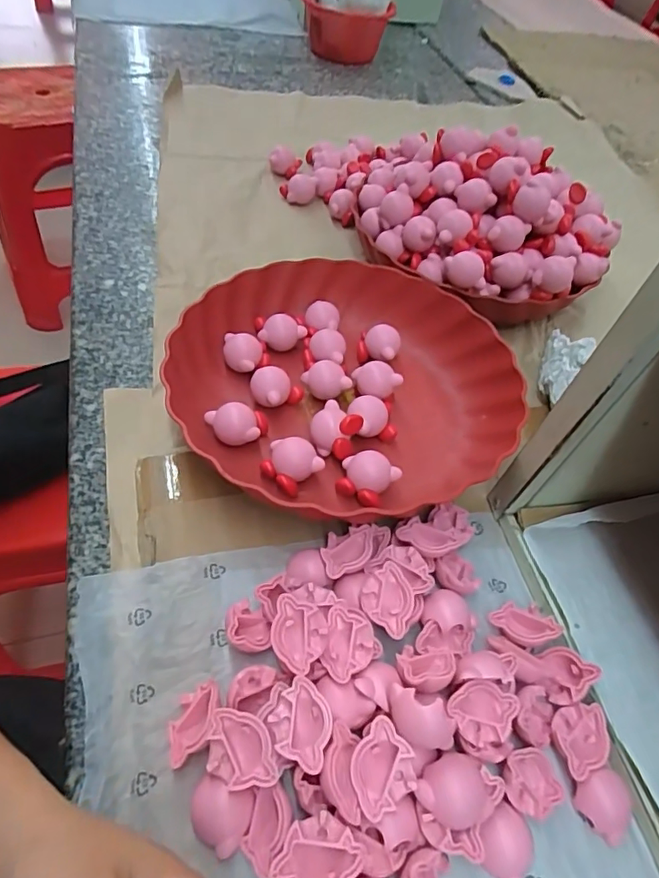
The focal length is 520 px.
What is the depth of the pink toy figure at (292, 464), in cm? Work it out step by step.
Endpoints: (310, 443), (272, 481)
Actual size ~ 3.5 cm
Apparent size = sqrt((310 - 272)**2 + (481 - 443)**2) = 54 px
Depth = focal length * actual size / apparent size = 520 * 3.5 / 54 = 33.7 cm
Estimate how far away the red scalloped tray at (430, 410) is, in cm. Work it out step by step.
Endpoints: (162, 387), (525, 387)
Actual size ~ 27.0 cm
Apparent size = 525 - 162 = 363 px
Depth = focal length * actual size / apparent size = 520 * 27.0 / 363 = 38.7 cm
